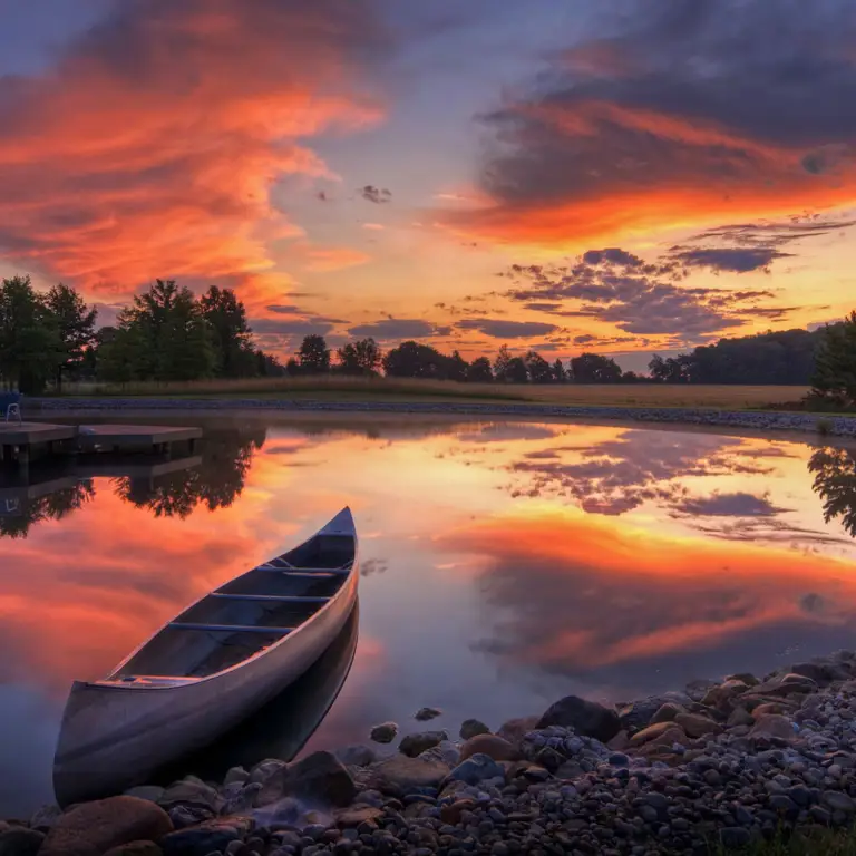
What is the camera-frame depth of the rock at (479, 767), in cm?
473.8
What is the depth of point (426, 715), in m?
6.11
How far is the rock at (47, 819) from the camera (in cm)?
456.2
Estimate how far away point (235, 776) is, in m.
5.07
